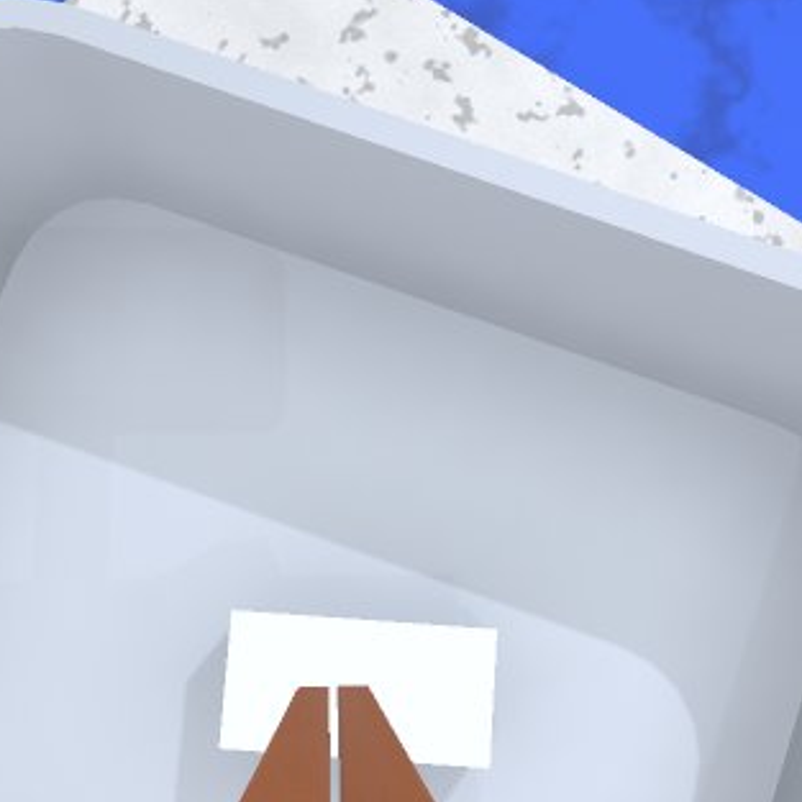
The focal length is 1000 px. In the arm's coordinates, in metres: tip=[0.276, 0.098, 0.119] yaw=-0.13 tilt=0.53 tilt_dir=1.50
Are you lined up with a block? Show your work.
Block: at (393, 659)
Going straight down, the gripper lands at: (345, 671)
Error right in the image ≈ 0.011 m
Error up in the image ≈ 0.002 m
Image right, in the arm's axes = (cos(yaw), sin(yaw)) = (cos(-0.13), sin(-0.13)) = (0.992, -0.130)
Image up, in the arm's axes = (-sin(yaw), cos(yaw)) = (0.130, 0.992)
Move = error right * image right + error up * image up = 0.011 * (0.992, -0.130) + 0.002 * (0.130, 0.992) = (0.011, 0.001) m
Target = tip + move = (0.276, 0.098) + (0.011, 0.001) = (0.287, 0.099) m
Distance to move = sqrt(0.011^2 + 0.001^2) = 0.011 m
Lined up (within 0.02 m)? 0.011 < 0.02, so yes
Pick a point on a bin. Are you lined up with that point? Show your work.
Bin: at (354, 416)
Going straight down, the gripper lands at: (345, 671)
Error right in the image ≈ 0.003 m
Error up in the image ≈ 0.060 m
Image right, in the arm's axes = (cos(yaw), sin(yaw)) = (cos(-0.13), sin(-0.13)) = (0.992, -0.130)
Image up, in the arm's axes = (-sin(yaw), cos(yaw)) = (0.130, 0.992)
Move = error right * image right + error up * image up = 0.003 * (0.992, -0.130) + 0.060 * (0.130, 0.992) = (0.011, 0.059) m
Target = tip + move = (0.276, 0.098) + (0.011, 0.059) = (0.287, 0.157) m
Distance to move = sqrt(0.011^2 + 0.059^2) = 0.060 m
Lined up (within 0.02 m)? 0.060 >= 0.02, so no
